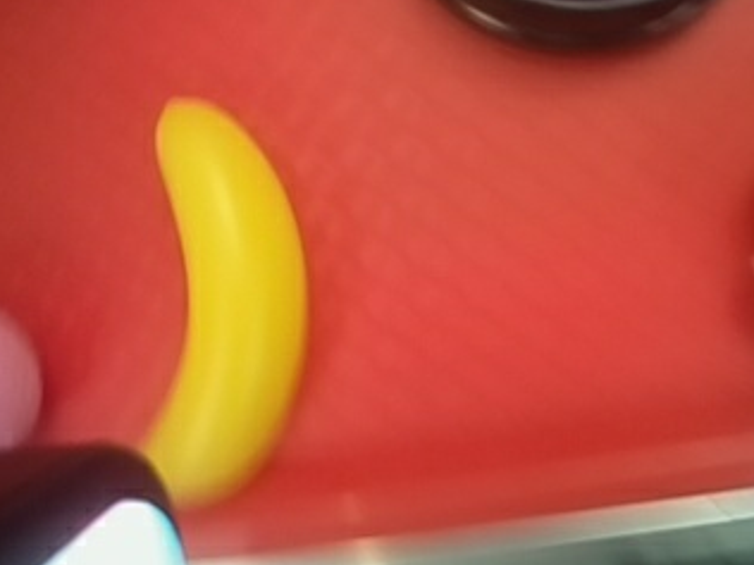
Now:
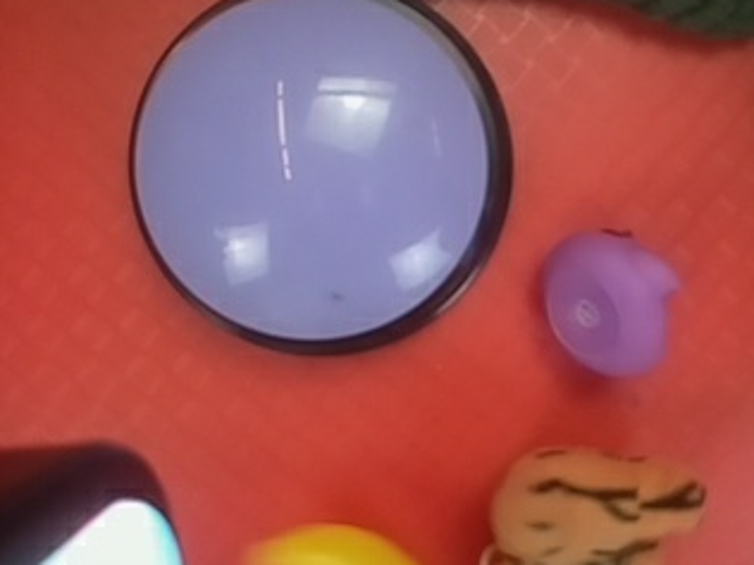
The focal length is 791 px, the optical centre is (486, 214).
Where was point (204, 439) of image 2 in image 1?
[466, 161]
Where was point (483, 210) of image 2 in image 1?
out of view
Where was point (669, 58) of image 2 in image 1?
out of view
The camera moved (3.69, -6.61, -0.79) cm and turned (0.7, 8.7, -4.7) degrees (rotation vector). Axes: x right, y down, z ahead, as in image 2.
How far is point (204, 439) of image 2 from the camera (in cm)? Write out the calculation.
Same point in image 1: (466, 161)
Lens distortion: small
With the camera's turn undone = (466, 161) rotated by (-0.7, -8.7, 4.7) degrees = (349, 164)
Parallax in y = 164 - 439 = -275 px
Pixels from centre = 164 - 214 = -50 px
Depth = (focal length × move down - pixels from centre × move ahead) / parallax = (791 × (-6.61) - (-50) × (-0.79)) / (-275) = (-5228.51 - 39.5) / (-275) = -5268.01 / (-275) = 19.2 cm
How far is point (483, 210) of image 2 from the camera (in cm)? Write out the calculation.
Same point in image 1: out of view, so can't triangulate
Estimated depth ≈ 16.1 cm
